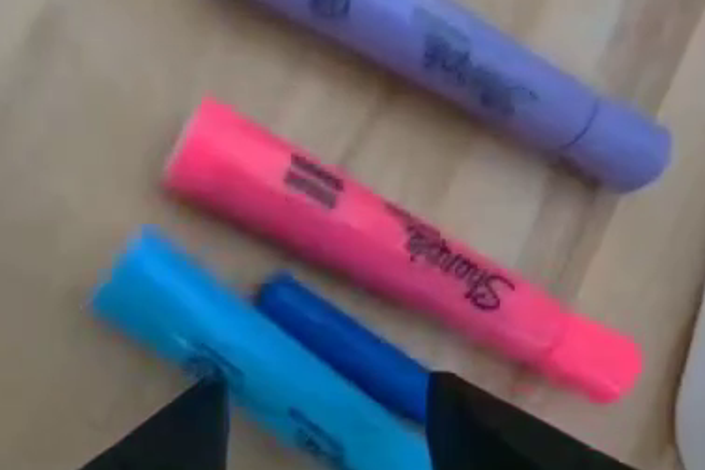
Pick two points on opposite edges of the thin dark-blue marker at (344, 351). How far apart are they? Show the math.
Physical size ≈ 1.0 cm
Edge pixels: (333, 368), (363, 325)
Size in the image = √((363 - 333)² + (368 - 325)²) = 52 px
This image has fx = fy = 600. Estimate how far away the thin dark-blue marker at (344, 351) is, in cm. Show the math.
Depth = focal length × physical size / size in the image = 600 × 1.0 / 52 = 11.5 cm
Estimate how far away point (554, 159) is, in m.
0.15
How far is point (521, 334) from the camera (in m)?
0.13
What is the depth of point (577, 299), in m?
0.15
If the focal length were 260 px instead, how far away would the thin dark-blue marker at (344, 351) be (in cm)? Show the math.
Depth = focal length × physical size / size in the image = 260 × 1.0 / 52 = 5.0 cm
